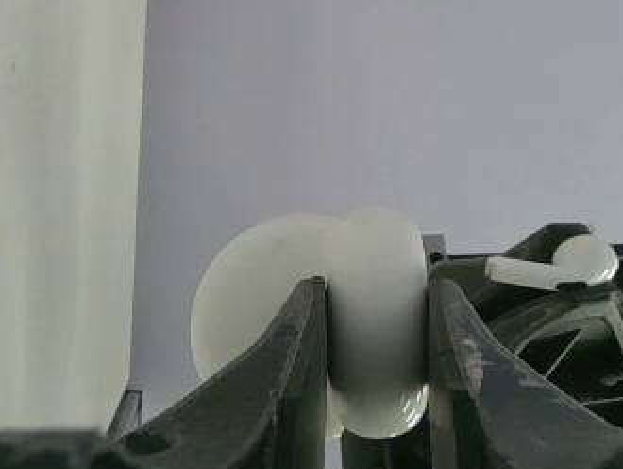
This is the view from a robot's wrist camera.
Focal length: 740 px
Can you tell how far point (x=548, y=10) is from the camera?
760 mm
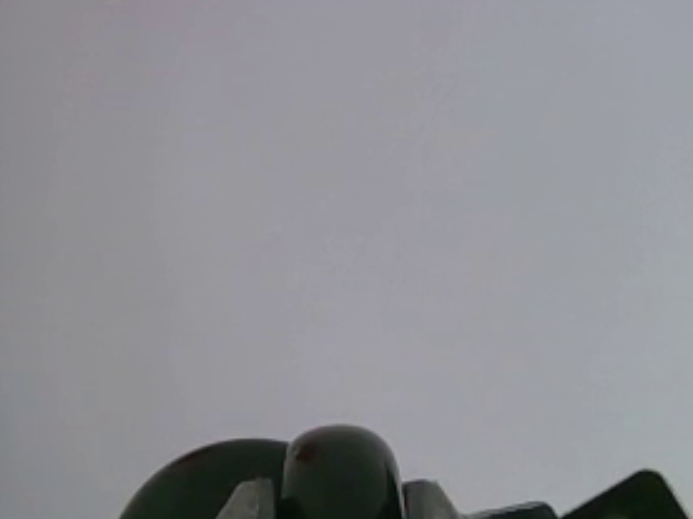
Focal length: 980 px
Can you tell how far point (x=161, y=109) is from the camera?
761 mm
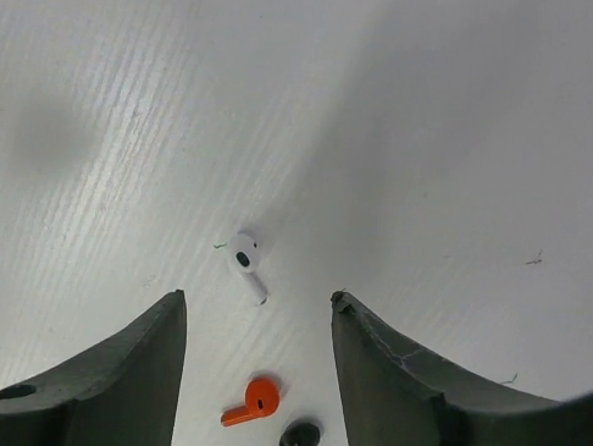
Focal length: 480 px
Can you tell how far point (x=149, y=259) is from the camera?
195 mm
